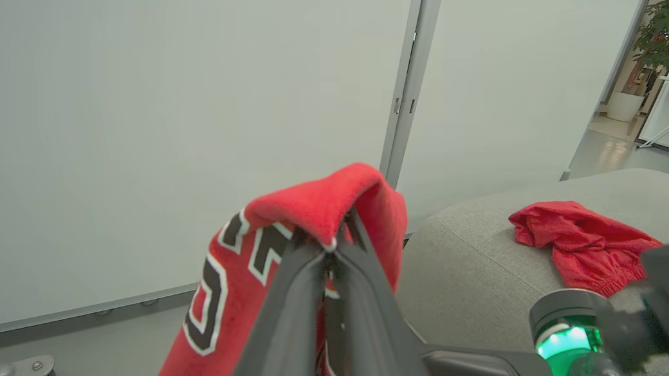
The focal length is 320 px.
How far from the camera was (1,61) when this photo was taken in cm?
37.9

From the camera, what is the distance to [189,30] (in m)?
0.48

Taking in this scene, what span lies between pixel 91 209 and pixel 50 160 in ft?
0.34

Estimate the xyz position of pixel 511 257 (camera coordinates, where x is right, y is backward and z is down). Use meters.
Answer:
(0.271, -0.491, 0.107)

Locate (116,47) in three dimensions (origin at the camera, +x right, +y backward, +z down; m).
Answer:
(-0.319, -0.438, -0.207)

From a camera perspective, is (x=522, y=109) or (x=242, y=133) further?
(x=522, y=109)

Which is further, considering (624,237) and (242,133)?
(242,133)

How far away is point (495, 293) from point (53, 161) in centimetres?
70.6

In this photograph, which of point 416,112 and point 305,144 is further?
point 416,112

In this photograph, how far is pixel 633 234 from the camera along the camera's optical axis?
43.5 cm

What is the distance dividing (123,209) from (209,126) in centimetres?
21.6

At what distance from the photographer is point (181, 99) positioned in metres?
0.52

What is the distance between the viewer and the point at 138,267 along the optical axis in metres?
0.60

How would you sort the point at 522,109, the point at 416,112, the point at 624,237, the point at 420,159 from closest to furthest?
1. the point at 624,237
2. the point at 416,112
3. the point at 420,159
4. the point at 522,109

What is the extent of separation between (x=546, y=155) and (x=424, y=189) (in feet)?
1.94

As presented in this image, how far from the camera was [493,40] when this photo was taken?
80.8cm

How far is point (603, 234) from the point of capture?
0.45m

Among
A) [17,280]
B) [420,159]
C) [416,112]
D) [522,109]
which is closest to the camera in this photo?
[17,280]

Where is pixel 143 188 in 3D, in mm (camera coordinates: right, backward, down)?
(-341, -545, 0)

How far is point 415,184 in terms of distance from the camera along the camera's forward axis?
0.91 m

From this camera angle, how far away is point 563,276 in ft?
1.41

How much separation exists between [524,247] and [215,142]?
1.813ft

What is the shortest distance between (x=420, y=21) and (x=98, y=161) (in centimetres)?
69.4
